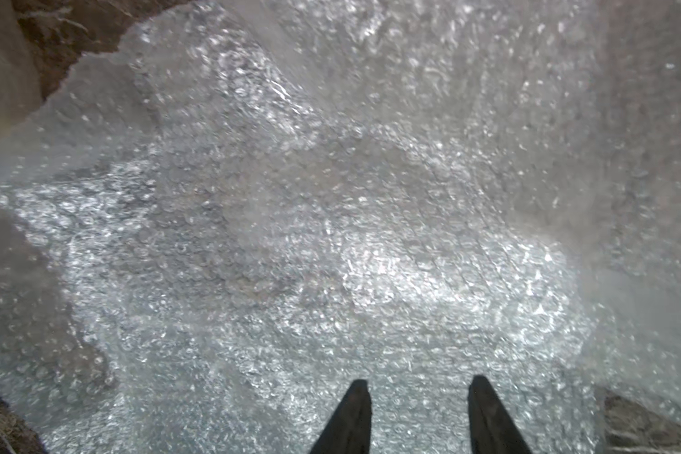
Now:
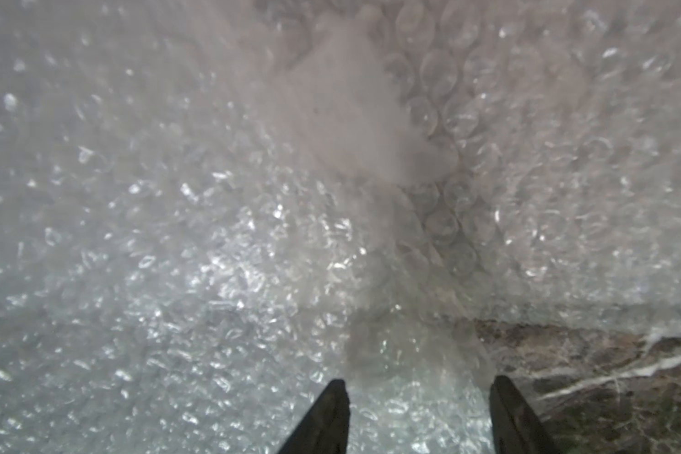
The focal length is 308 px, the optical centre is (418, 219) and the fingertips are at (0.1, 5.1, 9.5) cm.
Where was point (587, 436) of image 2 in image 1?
out of view
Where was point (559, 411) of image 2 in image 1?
out of view
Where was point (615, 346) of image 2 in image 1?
[666, 432]
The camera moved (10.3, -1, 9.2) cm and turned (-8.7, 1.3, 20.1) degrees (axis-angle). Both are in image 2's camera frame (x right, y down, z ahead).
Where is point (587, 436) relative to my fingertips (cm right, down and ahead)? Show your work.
Same point in image 1: out of view, so can't triangulate
Depth by eye ≈ 12.5 cm
Right of the camera ≈ 6.9 cm
Down from the camera ≈ 8.3 cm
From the fingertips = (right, down, depth) - fingertips = (6.9, 8.3, 12.5) - (0.1, 5.1, 9.5) = (6.8, 3.2, 3.0) cm
If I closed now, would that point be between the fingertips? no
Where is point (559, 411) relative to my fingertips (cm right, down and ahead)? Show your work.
Same point in image 1: out of view, so can't triangulate
Depth by eye ≈ 12.1 cm
Right of the camera ≈ 5.5 cm
Down from the camera ≈ 7.0 cm
From the fingertips = (right, down, depth) - fingertips = (5.5, 7.0, 12.1) - (0.1, 5.1, 9.5) = (5.4, 1.9, 2.6) cm
If I closed now, would that point be between the fingertips? no
